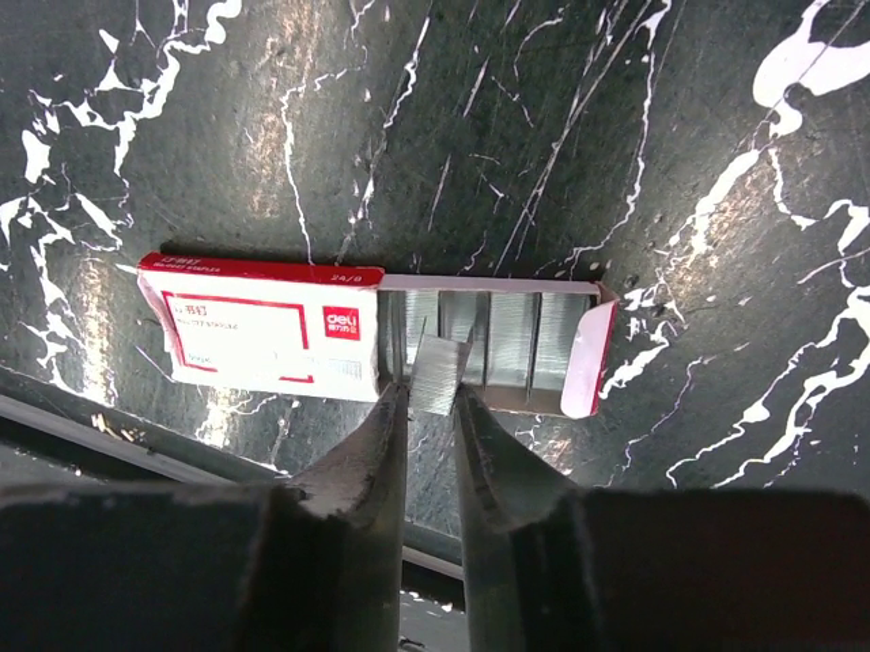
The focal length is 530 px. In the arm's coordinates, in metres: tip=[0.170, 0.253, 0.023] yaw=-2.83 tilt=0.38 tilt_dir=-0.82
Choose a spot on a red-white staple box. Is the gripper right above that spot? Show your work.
Red-white staple box: at (258, 326)
Where the gripper would land: (434, 401)
Offset right in the picture ~ -0.050 m
Offset up in the picture ~ 0.019 m
Picture right, in the arm's axes = (cos(yaw), sin(yaw)) = (cos(-2.83), sin(-2.83)) = (-0.952, -0.307)
Picture up, in the arm's axes = (-sin(yaw), cos(yaw)) = (0.307, -0.952)
Move = offset right * picture right + offset up * picture up = -0.050 * (-0.952, -0.307) + 0.019 * (0.307, -0.952) = (0.053, -0.003) m
Goal = tip + move = (0.170, 0.253) + (0.053, -0.003) = (0.223, 0.250) m
Distance to move = sqrt(0.053**2 + (-0.003)**2) = 0.053 m
Lined up (within 0.02 m)? 0.053 >= 0.02, so no
